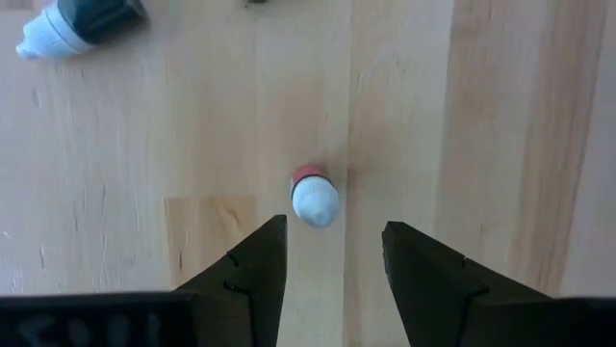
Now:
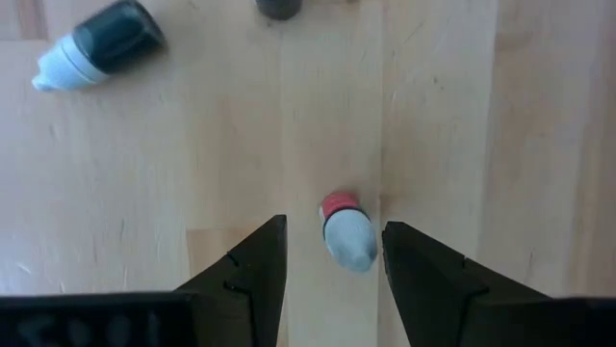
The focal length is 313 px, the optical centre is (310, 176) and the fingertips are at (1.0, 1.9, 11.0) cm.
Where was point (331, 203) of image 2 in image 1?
[300, 172]
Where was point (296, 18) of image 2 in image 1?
[273, 2]
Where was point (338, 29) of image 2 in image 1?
[311, 14]
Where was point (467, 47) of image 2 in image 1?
[427, 36]
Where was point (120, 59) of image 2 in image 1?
[104, 30]
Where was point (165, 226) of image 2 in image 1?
[144, 195]
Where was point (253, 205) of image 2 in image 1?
[229, 175]
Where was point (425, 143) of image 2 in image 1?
[389, 122]
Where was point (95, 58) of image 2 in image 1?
[79, 28]
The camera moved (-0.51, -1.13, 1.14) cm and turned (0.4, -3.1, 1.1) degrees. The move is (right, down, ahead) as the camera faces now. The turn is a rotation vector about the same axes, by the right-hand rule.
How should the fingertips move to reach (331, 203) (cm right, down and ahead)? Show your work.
Same point in image 1: (300, 172)
Lens distortion: small
Corrected for the turn = (300, 172) rotated by (-0.4, 3.1, -1.1) degrees = (317, 174)
Parallax in y = 174 − 203 = -29 px
Pixels from centre = 174 − 176 = -2 px
Depth = (focal length × move down − pixels from centre × move ahead) ÷ parallax = (313 × (-1.13) − (-2) × 1.14) ÷ (-29) = (-353.69 − (-2.28)) ÷ (-29) = -351.41 ÷ (-29) = 12.1 cm
Right of the camera = (x − centre x) × depth ÷ focal length = (331 − 310) × 12.1 ÷ 313 = 0.8 cm
Down from the camera = (y − centre y) × depth ÷ focal length = (203 − 176) × 12.1 ÷ 313 = 1.0 cm
From the fingertips = (right, down, depth) − fingertips = (0.8, 1.0, 12.1) − (1.0, 1.9, 11.0) = (-0.2, -0.9, 1.1) cm
Between the fingers? maybe
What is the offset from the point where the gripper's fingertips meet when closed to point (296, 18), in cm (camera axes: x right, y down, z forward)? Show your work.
Same point in image 1: (273, 2)
Lens distortion: small, but the parallax is too slight for a reliable depth
Depth ≈ 12.2 cm
Right of the camera = (x − centre x) × depth ÷ focal length = (296 − 310) × 12.2 ÷ 313 = -0.5 cm
Down from the camera = (y − centre y) × depth ÷ focal length = (18 − 176) × 12.2 ÷ 313 = -6.2 cm
From the fingertips = (right, down, depth) − fingertips = (-0.5, -6.2, 12.2) − (1.0, 1.9, 11.0) = (-1.5, -8.1, 1.2) cm
Between the fingers? no
